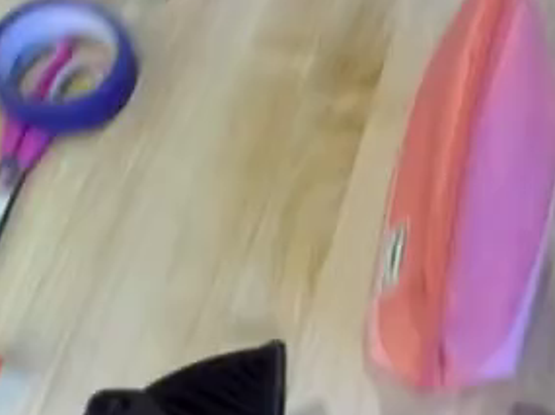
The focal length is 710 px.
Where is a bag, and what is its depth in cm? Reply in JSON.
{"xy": [468, 184], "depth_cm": 32.2}
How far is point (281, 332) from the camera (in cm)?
40.5
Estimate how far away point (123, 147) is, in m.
0.466
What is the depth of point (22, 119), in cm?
45.9
